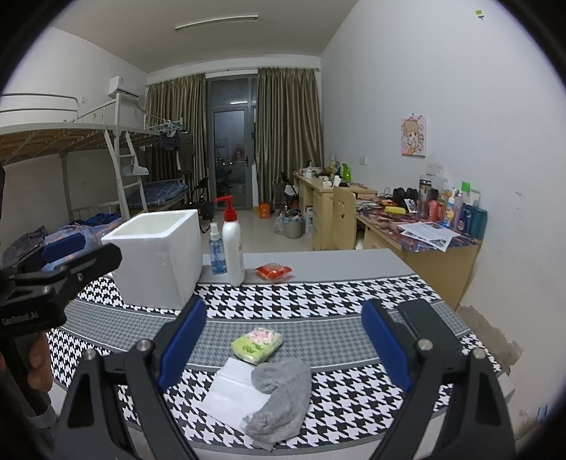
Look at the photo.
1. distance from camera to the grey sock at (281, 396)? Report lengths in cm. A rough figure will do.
21
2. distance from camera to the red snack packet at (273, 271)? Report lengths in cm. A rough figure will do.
50
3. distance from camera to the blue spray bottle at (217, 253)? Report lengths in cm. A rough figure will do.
52
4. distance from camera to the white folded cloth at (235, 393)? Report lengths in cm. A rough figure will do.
23
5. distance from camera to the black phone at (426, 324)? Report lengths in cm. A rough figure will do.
32
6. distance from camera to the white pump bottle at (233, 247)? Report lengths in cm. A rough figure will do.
45
